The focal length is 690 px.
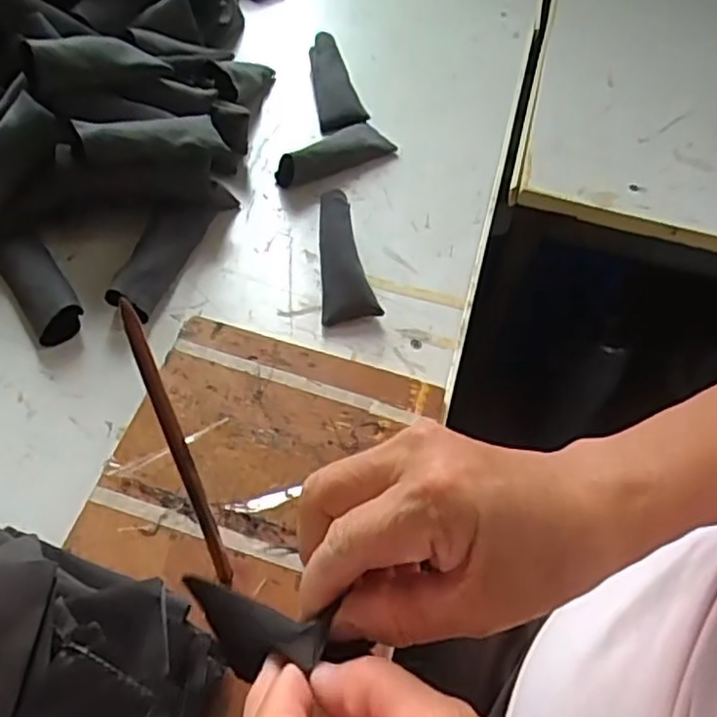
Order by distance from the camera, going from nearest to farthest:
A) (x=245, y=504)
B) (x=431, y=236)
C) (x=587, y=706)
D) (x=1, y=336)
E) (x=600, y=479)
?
(x=600, y=479) < (x=587, y=706) < (x=245, y=504) < (x=1, y=336) < (x=431, y=236)

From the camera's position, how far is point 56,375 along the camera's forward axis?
445 millimetres

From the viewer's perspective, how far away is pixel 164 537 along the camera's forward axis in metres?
0.380

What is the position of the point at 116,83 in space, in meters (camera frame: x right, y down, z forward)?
(-0.175, -0.199, 0.482)

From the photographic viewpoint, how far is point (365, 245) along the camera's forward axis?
52.8cm

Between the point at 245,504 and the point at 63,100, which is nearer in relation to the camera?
the point at 245,504

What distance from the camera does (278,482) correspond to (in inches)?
15.90

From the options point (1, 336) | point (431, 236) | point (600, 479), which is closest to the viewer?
point (600, 479)

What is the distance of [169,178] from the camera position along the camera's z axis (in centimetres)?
47.6

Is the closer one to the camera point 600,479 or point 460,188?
point 600,479

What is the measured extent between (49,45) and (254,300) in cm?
21.9

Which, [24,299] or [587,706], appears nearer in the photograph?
[587,706]

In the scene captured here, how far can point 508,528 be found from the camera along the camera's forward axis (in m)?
0.221

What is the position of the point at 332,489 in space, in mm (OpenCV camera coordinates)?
(-9, 45, 241)

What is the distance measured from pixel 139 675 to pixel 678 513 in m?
0.231

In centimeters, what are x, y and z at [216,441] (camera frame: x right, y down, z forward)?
(-8.5, 4.9, 41.5)

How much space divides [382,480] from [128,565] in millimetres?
202

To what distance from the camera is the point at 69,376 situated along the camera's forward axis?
17.56 inches

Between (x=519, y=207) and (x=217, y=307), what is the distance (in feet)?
0.892

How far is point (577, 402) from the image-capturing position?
37.27 inches

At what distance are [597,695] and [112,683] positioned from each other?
0.699ft

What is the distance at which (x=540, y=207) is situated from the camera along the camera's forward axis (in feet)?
1.907

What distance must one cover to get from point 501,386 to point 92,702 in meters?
0.719
